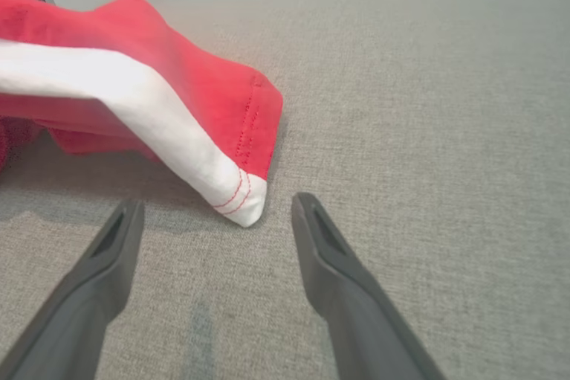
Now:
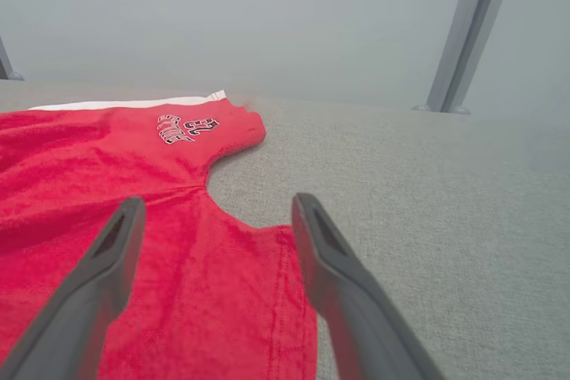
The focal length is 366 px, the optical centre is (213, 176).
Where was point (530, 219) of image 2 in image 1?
out of view
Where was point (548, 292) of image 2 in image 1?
out of view
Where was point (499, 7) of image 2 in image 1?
out of view
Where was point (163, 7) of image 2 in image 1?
out of view
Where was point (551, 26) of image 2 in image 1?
out of view
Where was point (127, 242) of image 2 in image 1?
on the gripper
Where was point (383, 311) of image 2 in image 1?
on the gripper
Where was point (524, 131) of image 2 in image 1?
out of view
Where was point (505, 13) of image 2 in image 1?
out of view
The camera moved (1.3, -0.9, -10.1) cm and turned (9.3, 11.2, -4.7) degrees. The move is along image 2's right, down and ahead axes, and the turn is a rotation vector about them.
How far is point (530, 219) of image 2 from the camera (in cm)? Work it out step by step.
Same point in image 1: out of view, so can't triangulate
Depth by eye ~ 26.7 cm
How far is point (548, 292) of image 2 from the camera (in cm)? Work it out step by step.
Same point in image 1: out of view, so can't triangulate
Depth by eye ~ 21.6 cm
